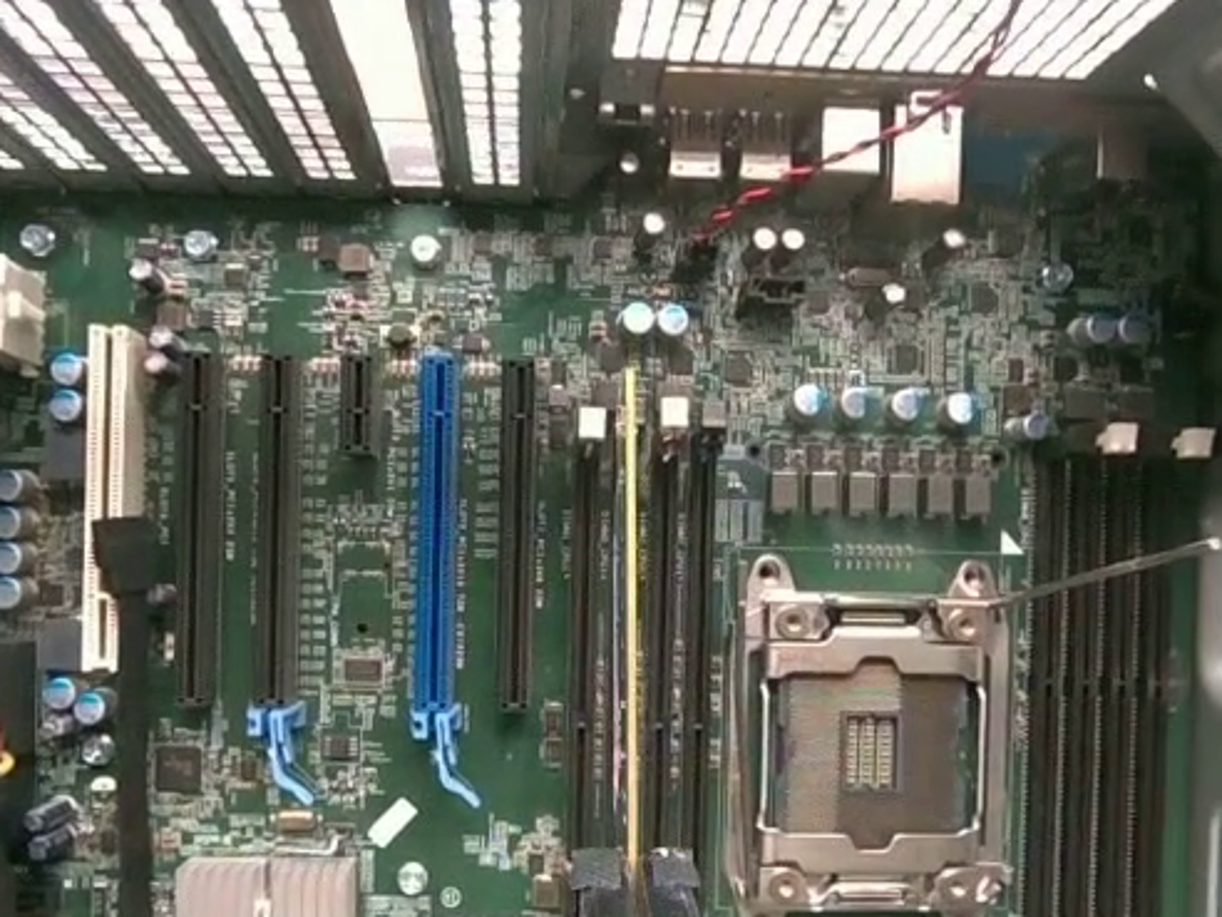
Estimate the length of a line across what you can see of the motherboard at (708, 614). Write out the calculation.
Physical size ≈ 30.9 cm
Endpoints: (37, 642), (1191, 595)
Size in the image = √((1191 − 37)² + (642 − 595)²) = 1155 px
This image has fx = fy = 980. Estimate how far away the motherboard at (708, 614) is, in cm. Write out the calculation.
Depth = focal length × physical size / size in the image = 980 × 30.9 / 1155 = 26.2 cm
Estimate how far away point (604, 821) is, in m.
0.26
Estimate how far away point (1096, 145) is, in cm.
24.2
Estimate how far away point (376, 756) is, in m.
0.26
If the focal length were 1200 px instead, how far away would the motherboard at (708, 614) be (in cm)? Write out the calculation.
Depth = focal length × physical size / size in the image = 1200 × 30.9 / 1155 = 32.1 cm
